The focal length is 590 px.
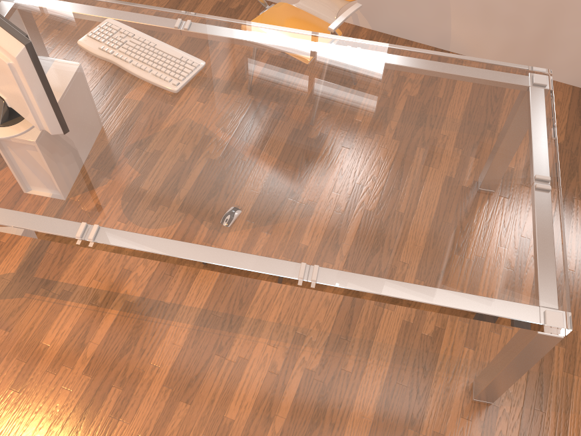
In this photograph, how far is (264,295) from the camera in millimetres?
2521

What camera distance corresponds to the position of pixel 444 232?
1831 mm

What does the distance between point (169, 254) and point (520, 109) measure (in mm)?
1351

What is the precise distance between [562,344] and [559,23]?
166 centimetres

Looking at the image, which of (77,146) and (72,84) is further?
(72,84)

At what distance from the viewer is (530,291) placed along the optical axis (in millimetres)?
1725

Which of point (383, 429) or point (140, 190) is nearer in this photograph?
point (140, 190)

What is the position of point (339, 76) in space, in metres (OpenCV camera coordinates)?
(0.18, -0.53, 2.19)

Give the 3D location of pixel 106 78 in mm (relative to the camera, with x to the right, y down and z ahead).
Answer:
(-669, -505, 2154)

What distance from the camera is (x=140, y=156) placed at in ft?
6.44

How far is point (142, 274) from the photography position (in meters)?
2.56

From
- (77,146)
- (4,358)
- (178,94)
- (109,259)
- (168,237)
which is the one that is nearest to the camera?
(168,237)

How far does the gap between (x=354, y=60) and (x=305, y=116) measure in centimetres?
35

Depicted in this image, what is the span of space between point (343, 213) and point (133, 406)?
1.12m

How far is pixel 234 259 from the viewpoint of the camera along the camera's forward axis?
1761 millimetres

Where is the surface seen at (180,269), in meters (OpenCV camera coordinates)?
(-0.48, 0.22, 2.58)

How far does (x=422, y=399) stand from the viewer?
2295 mm

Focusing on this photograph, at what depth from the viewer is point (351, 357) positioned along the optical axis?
238 cm

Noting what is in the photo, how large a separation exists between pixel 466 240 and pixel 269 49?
1.05 m

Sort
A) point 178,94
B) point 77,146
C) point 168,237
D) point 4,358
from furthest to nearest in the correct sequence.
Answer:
point 4,358 → point 178,94 → point 77,146 → point 168,237

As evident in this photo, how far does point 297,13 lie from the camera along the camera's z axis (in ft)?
9.35

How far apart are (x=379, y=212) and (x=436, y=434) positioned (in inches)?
37.3

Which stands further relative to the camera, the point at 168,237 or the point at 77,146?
the point at 77,146
